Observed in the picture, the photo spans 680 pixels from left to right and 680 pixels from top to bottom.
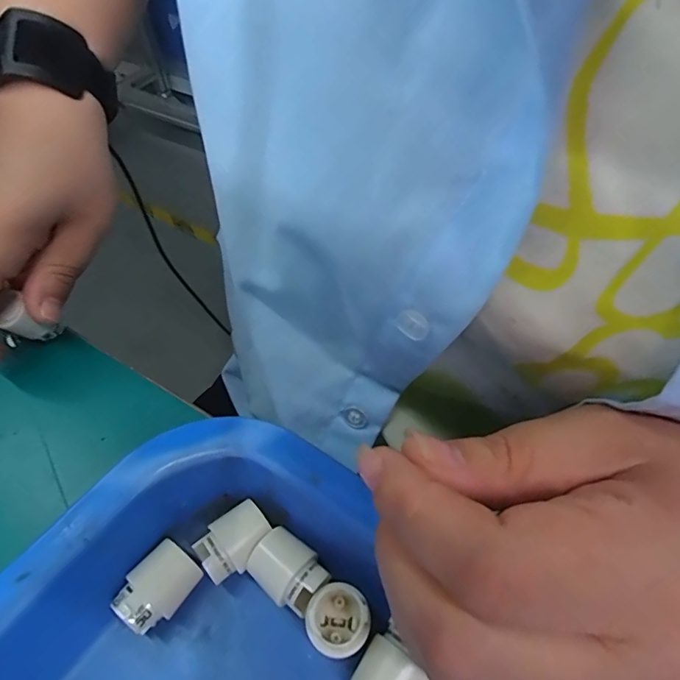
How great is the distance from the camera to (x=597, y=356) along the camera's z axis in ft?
0.414

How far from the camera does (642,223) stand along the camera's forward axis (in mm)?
110

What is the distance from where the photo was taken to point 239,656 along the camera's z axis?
16.4cm

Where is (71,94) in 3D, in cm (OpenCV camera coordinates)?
(-12.9, -11.8, 22.1)

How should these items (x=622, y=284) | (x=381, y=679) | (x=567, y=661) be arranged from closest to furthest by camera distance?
(x=567, y=661) < (x=622, y=284) < (x=381, y=679)

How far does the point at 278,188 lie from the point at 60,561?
0.458ft

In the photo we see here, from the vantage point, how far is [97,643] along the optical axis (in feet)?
0.538

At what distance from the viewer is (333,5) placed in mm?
112

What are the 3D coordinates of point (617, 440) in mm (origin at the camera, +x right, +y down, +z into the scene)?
(71, 26, 118)

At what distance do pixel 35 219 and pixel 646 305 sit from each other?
23.6cm

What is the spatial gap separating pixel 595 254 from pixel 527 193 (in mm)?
25

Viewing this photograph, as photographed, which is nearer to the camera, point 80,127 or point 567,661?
point 567,661

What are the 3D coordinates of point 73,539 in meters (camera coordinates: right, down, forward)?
(-0.088, 0.066, 0.153)

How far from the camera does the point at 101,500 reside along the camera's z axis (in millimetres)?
160

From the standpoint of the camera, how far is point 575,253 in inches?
4.64

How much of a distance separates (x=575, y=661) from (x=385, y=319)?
3.96 inches

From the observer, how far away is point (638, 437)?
0.382 feet

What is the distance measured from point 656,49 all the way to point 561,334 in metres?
0.068

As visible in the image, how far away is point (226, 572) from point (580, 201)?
0.543 feet

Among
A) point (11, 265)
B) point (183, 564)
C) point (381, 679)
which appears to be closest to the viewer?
point (381, 679)

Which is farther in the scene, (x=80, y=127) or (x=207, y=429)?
(x=80, y=127)

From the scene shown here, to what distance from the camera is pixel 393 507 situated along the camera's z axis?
0.341 ft

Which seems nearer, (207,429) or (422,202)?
(422,202)
